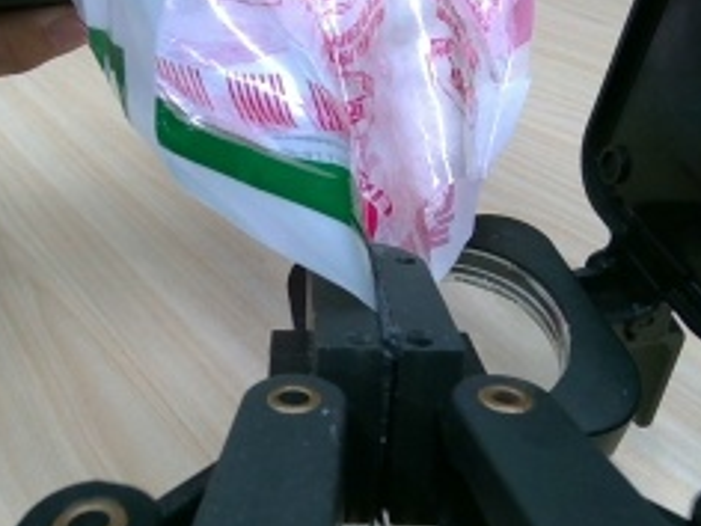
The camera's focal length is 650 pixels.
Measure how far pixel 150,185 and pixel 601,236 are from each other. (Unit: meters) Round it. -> Approximately 0.23 meters
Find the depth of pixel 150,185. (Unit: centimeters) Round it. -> Approximately 34 centimeters
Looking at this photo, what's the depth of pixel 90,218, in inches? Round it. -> Approximately 13 inches
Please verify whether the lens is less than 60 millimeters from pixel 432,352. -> No
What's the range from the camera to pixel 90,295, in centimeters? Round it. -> Approximately 28 centimeters
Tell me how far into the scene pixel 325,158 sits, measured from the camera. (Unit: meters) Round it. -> Approximately 0.09 meters
